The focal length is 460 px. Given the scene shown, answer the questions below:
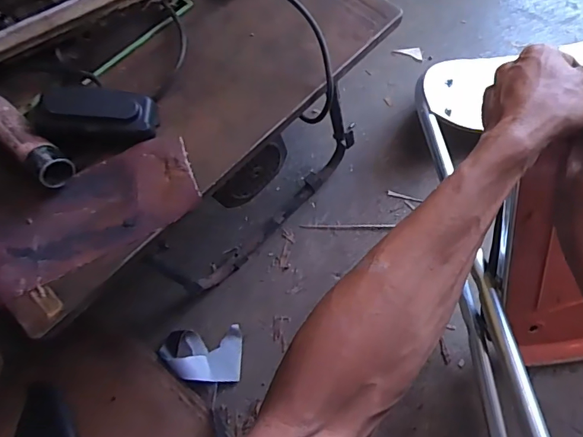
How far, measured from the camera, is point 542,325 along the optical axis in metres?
0.534

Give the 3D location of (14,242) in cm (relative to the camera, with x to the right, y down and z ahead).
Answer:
(-25.6, 2.2, 48.8)

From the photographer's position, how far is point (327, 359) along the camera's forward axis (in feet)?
0.920

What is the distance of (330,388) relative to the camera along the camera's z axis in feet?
0.916

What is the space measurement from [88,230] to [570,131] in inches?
17.10

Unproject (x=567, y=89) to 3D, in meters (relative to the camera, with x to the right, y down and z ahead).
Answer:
(0.197, -0.092, 0.296)

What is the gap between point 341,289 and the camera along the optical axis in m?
0.303

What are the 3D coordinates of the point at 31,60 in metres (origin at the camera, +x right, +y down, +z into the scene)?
(-0.280, -0.176, 0.556)

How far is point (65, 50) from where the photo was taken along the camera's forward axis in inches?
21.69

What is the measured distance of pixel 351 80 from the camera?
30.96 inches

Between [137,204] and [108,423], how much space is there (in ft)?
1.007

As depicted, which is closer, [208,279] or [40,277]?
[40,277]

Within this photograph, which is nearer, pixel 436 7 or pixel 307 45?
pixel 307 45

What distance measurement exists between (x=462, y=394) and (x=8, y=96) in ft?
2.090

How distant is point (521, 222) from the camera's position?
44.0cm

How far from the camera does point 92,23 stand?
537 mm

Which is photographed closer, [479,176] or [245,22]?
[479,176]

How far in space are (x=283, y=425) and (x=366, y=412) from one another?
52 mm

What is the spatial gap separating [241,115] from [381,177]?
0.283 meters

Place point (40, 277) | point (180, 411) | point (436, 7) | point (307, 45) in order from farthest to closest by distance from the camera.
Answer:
point (436, 7)
point (180, 411)
point (307, 45)
point (40, 277)

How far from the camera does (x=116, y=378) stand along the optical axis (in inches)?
25.09

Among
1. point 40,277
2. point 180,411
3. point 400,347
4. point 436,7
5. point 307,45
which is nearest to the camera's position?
point 400,347

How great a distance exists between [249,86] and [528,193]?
320mm
